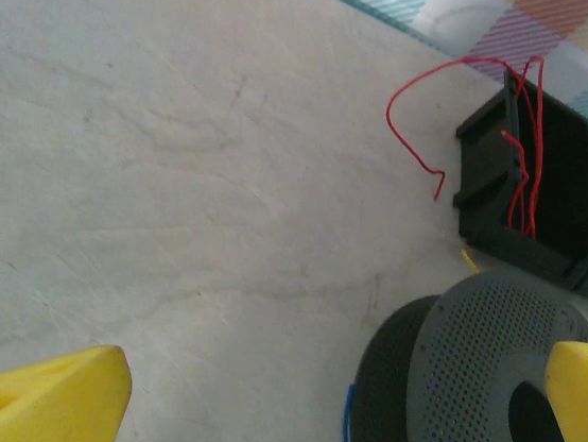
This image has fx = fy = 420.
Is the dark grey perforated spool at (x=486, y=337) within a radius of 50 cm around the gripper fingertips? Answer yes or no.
Yes.
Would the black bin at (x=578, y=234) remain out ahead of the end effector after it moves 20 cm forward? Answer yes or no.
Yes.
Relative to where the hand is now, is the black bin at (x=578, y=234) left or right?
Right.
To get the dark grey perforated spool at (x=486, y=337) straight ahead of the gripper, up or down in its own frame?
Down.
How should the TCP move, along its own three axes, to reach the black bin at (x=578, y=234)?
23.0 cm to the right, 11.9 cm down and 26.9 cm forward.
